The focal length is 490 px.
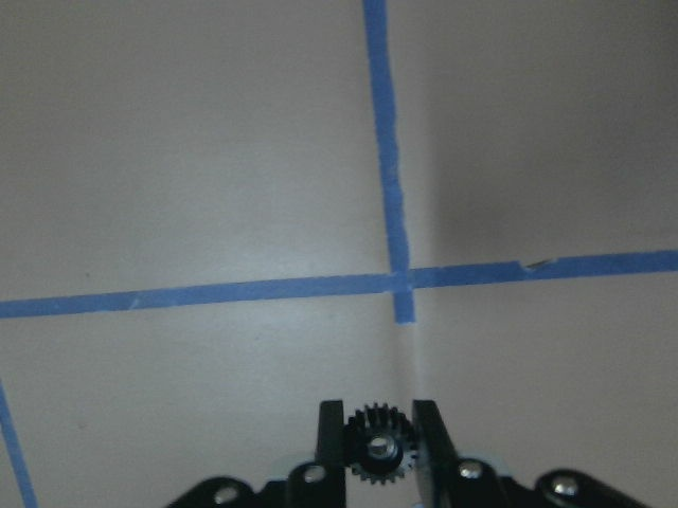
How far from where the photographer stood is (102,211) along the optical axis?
0.822ft

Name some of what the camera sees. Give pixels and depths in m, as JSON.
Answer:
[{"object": "bearing gear", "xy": [379, 445], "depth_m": 0.139}]

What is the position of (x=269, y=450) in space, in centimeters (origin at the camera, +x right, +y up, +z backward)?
(-3.9, -10.7, -26.9)

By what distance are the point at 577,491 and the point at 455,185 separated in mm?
145

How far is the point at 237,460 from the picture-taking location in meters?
0.27

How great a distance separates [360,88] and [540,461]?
20.3cm

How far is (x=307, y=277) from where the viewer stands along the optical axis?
24.3cm

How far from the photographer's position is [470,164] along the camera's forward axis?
220 mm

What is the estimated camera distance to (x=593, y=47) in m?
0.20

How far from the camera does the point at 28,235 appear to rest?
26.0cm

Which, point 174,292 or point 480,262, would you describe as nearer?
point 480,262

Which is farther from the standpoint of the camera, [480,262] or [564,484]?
[480,262]

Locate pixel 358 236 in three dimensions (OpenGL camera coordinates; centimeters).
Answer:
(0.8, 0.8, -23.5)

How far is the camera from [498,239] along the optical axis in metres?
0.23

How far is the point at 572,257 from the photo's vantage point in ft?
0.73

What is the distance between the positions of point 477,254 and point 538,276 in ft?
0.10

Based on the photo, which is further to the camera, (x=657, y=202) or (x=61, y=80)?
(x=61, y=80)

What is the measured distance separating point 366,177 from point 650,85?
0.408 feet
